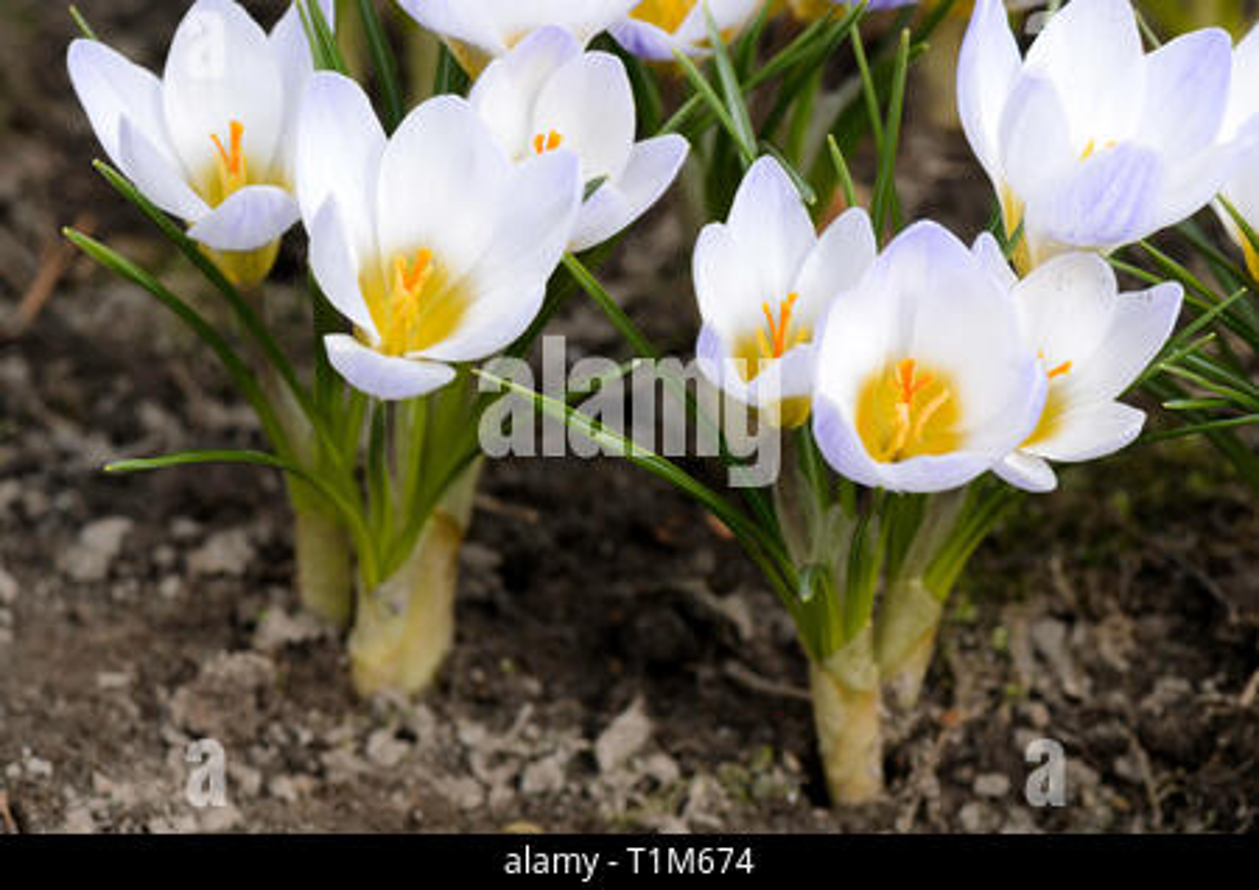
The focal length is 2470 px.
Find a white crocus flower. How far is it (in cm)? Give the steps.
Location: (423, 233)
Edge pixels: (342, 76), (477, 359)
Apparent size = √((477 − 342)² + (359 − 76)²) = 314 px
Physical size ≈ 4.2 cm
Distance = focal length × physical size ÷ apparent size = 2470 × 4.2 ÷ 314 = 33.0 cm
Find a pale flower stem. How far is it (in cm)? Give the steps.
Location: (415, 605)
Edge pixels: (376, 692), (477, 465)
Apparent size = √((477 − 376)² + (692 − 465)²) = 248 px
Physical size ≈ 4.0 cm
Distance = focal length × physical size ÷ apparent size = 2470 × 4.0 ÷ 248 = 39.8 cm
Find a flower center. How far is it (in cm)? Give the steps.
Location: (412, 303)
Edge pixels: (409, 253), (418, 351)
Apparent size = √((418 − 409)² + (351 − 253)²) = 98 px
Physical size ≈ 1.3 cm
Distance = focal length × physical size ÷ apparent size = 2470 × 1.3 ÷ 98 = 32.8 cm
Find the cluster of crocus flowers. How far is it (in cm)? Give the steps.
Location: (919, 345)
Edge pixels: (695, 284), (1142, 418)
Apparent size = √((1142 − 695)² + (418 − 284)²) = 467 px
Physical size ≈ 6.1 cm
Distance = focal length × physical size ÷ apparent size = 2470 × 6.1 ÷ 467 = 32.3 cm
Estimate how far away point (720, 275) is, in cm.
33.1
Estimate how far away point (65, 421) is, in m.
0.466
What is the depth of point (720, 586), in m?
0.430
